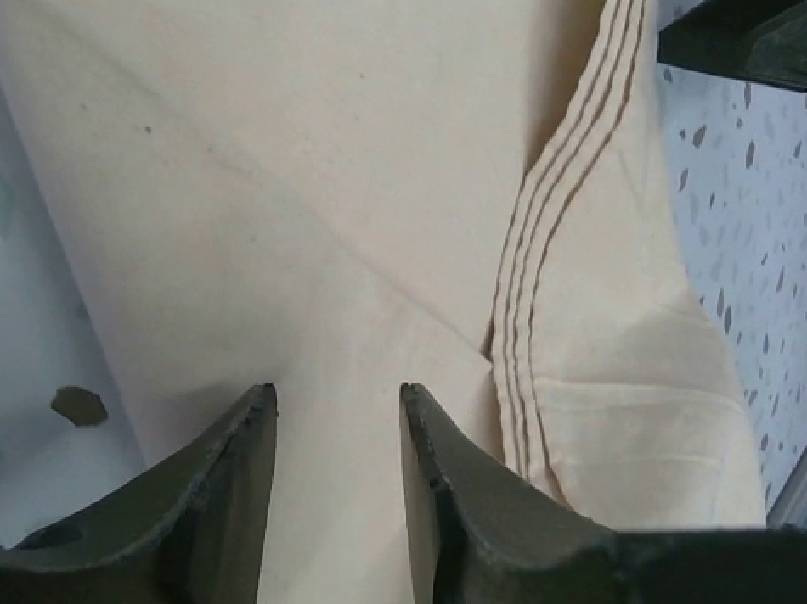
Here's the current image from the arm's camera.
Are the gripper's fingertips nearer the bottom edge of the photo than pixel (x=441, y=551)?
no
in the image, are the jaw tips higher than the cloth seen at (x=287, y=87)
no
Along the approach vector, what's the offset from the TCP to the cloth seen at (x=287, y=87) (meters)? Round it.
0.08
